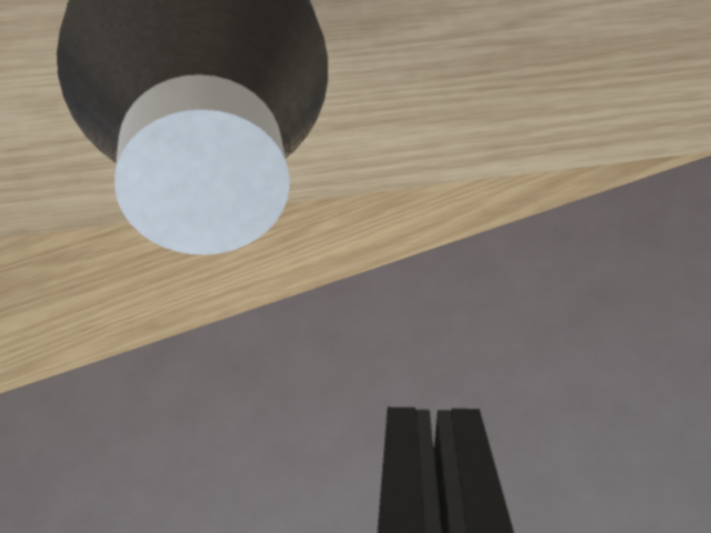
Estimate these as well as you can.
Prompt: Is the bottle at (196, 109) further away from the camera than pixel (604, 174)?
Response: no

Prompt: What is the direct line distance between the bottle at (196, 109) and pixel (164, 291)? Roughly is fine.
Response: 22cm

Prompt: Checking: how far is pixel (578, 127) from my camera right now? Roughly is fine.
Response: 31cm

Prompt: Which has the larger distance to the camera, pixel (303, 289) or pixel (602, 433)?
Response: pixel (602, 433)

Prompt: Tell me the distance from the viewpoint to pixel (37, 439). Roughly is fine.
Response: 81cm

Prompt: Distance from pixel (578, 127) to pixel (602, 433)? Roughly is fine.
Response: 40cm

